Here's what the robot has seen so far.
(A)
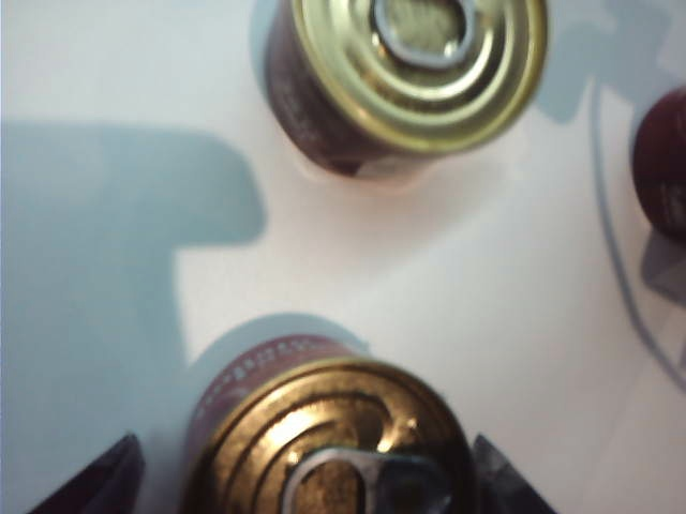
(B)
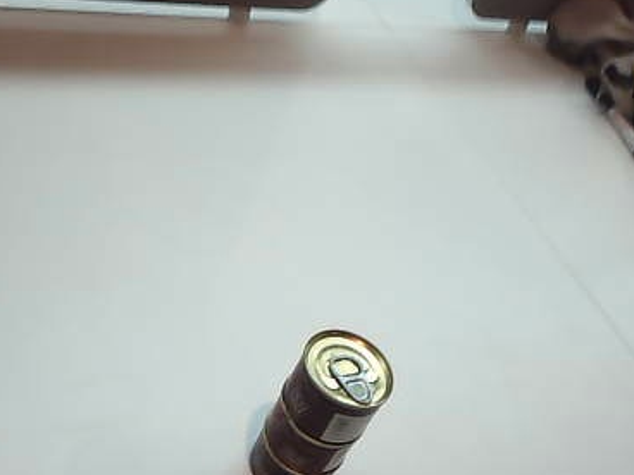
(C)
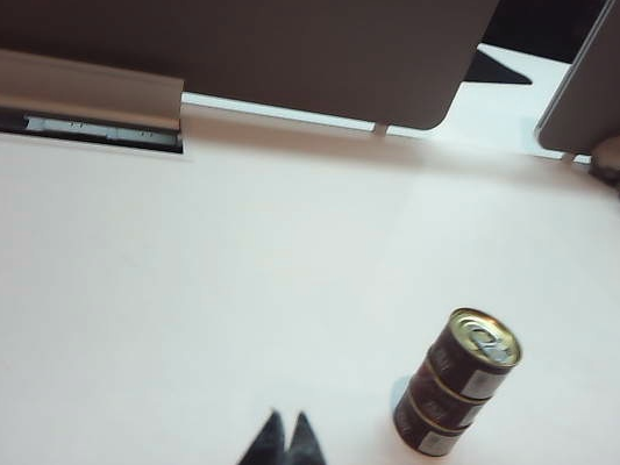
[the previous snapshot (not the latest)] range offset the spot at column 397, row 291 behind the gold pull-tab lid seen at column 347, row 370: 21.0 centimeters
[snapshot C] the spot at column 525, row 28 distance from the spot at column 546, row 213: 205.7 centimeters
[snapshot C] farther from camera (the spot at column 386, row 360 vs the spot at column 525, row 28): The spot at column 525, row 28
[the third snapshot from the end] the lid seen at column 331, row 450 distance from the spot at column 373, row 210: 6.3 centimeters
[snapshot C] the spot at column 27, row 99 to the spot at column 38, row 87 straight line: 2.0 centimeters
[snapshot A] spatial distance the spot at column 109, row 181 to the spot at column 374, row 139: 6.0 centimeters
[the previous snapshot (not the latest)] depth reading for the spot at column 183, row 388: 52.1 centimeters
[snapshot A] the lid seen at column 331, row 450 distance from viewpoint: 8.7 centimeters
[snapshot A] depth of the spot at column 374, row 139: 9.2 centimeters
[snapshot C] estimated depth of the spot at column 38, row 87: 64.6 centimeters
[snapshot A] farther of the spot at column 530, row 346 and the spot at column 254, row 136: The spot at column 530, row 346
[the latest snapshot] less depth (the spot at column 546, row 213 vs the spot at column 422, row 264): The spot at column 422, row 264
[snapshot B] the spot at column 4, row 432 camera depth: 46.1 centimeters
